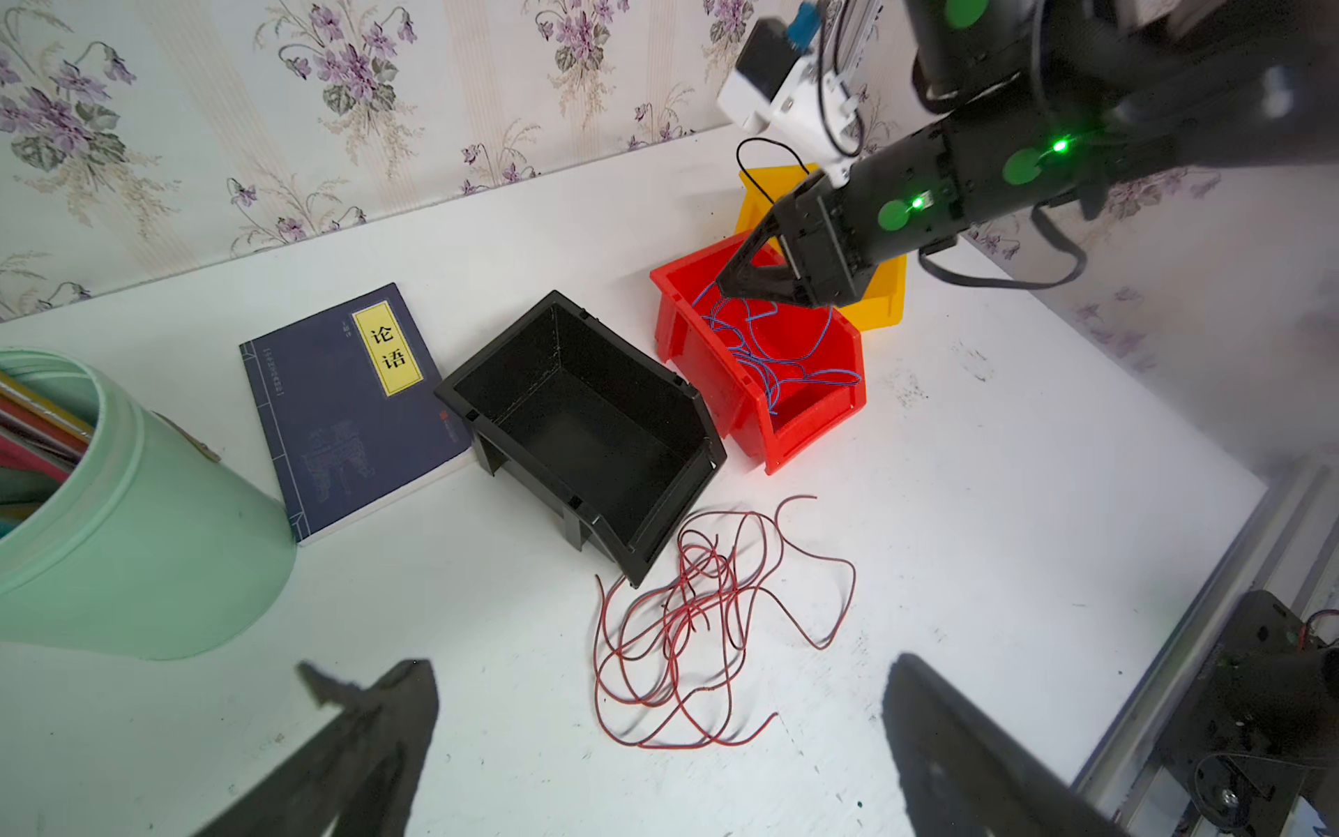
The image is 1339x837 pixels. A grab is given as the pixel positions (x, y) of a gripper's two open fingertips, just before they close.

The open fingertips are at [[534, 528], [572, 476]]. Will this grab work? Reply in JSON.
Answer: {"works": true}

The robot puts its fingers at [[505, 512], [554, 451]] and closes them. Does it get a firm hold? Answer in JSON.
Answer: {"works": true}

